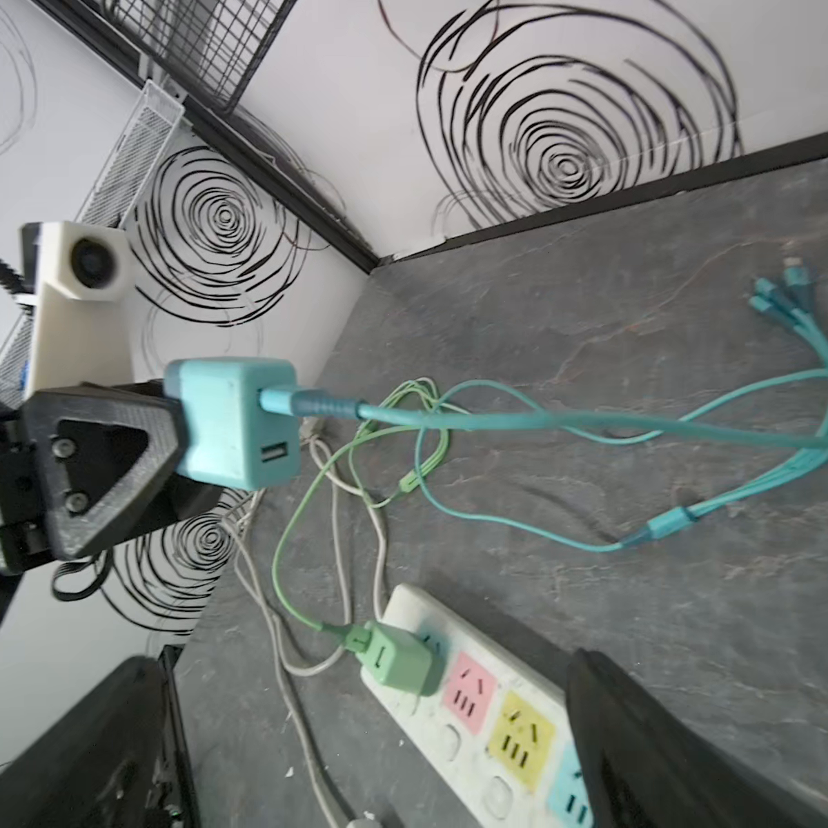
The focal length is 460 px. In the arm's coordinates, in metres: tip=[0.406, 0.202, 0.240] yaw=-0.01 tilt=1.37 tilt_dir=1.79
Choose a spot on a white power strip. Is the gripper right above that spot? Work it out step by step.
White power strip: pixel (490, 731)
Spot straight below the gripper: (747, 801)
Offset right in the image ~ -0.108 m
Offset up in the image ~ 0.040 m
Image right, in the arm's axes = (cos(yaw), sin(yaw)) = (cos(-0.01), sin(-0.01)) = (1.000, -0.010)
Image up, in the arm's axes = (-sin(yaw), cos(yaw)) = (0.010, 1.000)
Move = offset right * image right + offset up * image up = -0.108 * (1.000, -0.010) + 0.040 * (0.010, 1.000) = (-0.108, 0.041) m
New position = tip + move = (0.406, 0.202) + (-0.108, 0.041) = (0.298, 0.243) m
Length of the move = sqrt((-0.108)**2 + 0.041**2) = 0.116 m
Lined up (within 0.02 m)? 0.116 >= 0.02, so no
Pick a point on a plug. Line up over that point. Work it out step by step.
Plug: pixel (389, 651)
Spot straight below the gripper: (747, 801)
Offset right in the image ~ -0.143 m
Offset up in the image ~ 0.081 m
Image right, in the arm's axes = (cos(yaw), sin(yaw)) = (cos(-0.01), sin(-0.01)) = (1.000, -0.010)
Image up, in the arm's axes = (-sin(yaw), cos(yaw)) = (0.010, 1.000)
Move = offset right * image right + offset up * image up = -0.143 * (1.000, -0.010) + 0.081 * (0.010, 1.000) = (-0.142, 0.082) m
New position = tip + move = (0.406, 0.202) + (-0.142, 0.082) = (0.264, 0.284) m
Length of the move = sqrt((-0.142)**2 + 0.082**2) = 0.164 m
Lined up already (within 0.02 m)? 0.164 >= 0.02, so no
